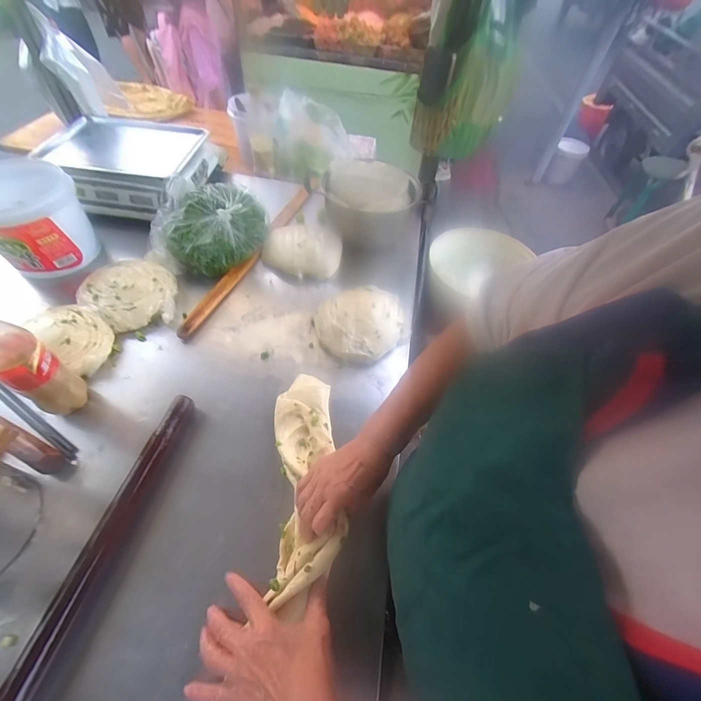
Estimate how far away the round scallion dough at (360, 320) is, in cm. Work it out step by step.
Edge pixels: (313, 325), (406, 325)
Actual span ≈ 18.1 cm
Span in the image = 406 − 313 = 93 px
Focal length ≈ 340 px
Depth = focal length × actual span ÷ span in the image = 340 × 18.1 ÷ 93 = 66.2 cm
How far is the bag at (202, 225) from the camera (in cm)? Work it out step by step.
Edge pixels: (150, 230), (268, 230)
Actual span ≈ 27.0 cm
Span in the image = 268 − 150 = 118 px
Depth = focal length × actual span ÷ span in the image = 340 × 27.0 ÷ 118 = 77.8 cm
